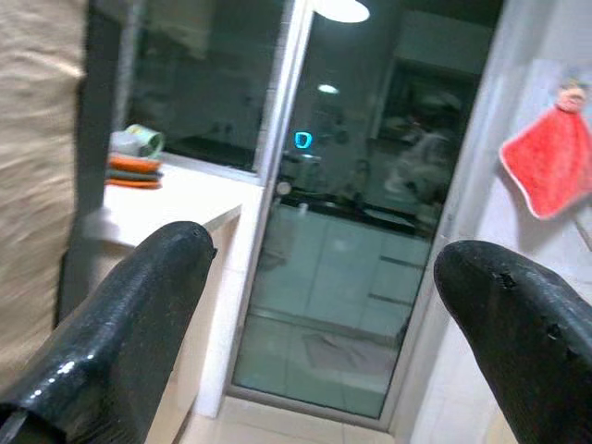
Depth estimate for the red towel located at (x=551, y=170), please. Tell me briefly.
About 0.938 meters from the camera.

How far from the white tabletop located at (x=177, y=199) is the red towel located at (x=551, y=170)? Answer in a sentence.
It comes to 0.942 meters.

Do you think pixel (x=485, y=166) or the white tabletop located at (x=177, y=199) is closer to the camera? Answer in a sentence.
The white tabletop located at (x=177, y=199) is the nearer one.

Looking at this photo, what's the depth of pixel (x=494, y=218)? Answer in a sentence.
That's 1.039 meters.

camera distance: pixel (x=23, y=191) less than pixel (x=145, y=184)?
yes

